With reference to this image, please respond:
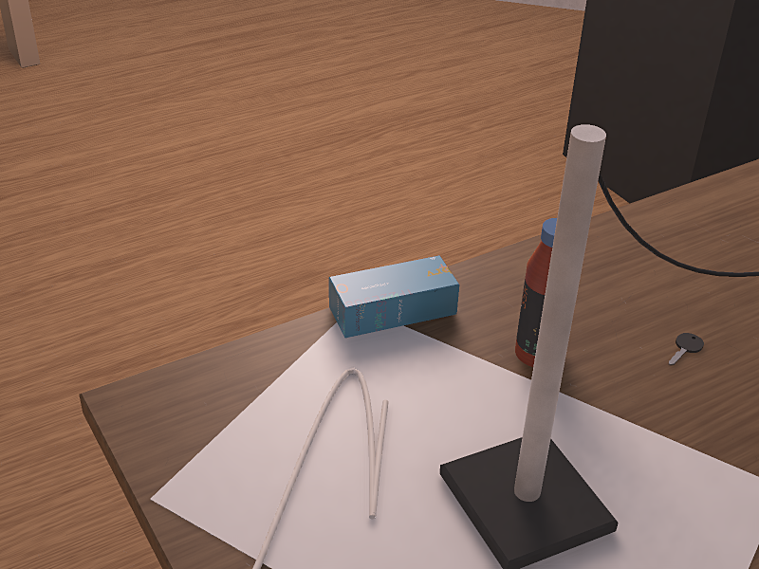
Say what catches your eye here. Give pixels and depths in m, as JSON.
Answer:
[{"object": "box", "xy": [393, 296], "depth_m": 1.029}]

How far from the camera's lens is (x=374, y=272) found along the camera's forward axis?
1.059m

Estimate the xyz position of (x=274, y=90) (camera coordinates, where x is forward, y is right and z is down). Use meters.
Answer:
(3.319, -0.334, -0.618)

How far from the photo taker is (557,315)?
0.737 m

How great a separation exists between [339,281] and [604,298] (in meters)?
0.285

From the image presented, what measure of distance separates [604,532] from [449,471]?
0.446 ft

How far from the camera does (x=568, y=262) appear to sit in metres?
0.708

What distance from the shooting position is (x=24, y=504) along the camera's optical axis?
197.7 centimetres

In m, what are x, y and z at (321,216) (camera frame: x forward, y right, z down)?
(2.766, -0.155, -0.180)

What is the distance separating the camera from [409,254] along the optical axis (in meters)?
2.642

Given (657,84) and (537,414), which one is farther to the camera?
(657,84)

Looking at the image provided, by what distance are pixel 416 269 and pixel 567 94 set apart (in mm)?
2432

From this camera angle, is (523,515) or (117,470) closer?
(523,515)

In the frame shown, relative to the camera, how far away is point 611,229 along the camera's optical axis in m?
1.202

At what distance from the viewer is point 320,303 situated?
8.126 ft

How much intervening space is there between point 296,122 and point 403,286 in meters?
2.192

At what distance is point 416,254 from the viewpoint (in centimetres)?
264.3

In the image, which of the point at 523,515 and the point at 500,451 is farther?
the point at 500,451
